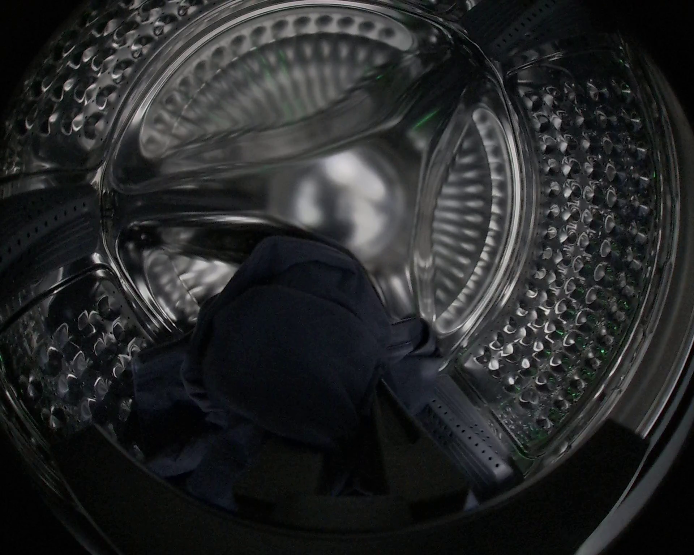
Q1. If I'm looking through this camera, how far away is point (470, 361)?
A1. 22.1cm

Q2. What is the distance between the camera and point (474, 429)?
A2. 13.2cm

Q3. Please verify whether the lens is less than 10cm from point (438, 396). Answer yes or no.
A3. No

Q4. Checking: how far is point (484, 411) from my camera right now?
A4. 16.1cm

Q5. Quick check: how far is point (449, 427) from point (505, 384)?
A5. 10.1cm

